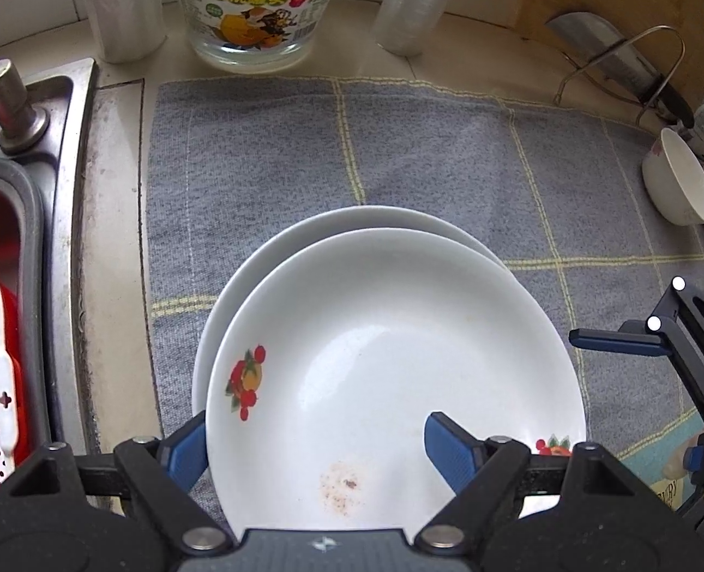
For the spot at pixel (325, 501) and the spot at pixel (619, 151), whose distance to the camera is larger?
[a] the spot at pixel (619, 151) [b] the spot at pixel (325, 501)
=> [a]
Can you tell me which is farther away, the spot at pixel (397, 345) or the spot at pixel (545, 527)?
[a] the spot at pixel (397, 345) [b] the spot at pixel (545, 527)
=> [a]
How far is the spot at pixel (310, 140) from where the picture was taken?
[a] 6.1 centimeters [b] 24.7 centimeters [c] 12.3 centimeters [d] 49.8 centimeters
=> [b]
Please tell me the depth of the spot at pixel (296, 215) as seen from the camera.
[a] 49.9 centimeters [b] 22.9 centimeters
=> [b]
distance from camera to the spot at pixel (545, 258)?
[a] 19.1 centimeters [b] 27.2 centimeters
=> [b]
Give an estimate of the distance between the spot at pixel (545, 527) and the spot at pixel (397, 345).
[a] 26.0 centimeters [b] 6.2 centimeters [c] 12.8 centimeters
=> [c]
